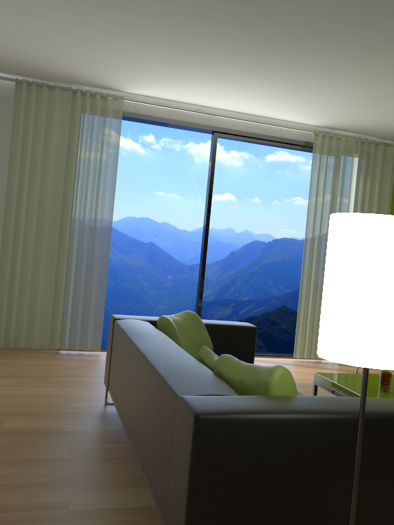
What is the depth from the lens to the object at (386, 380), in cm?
381.2
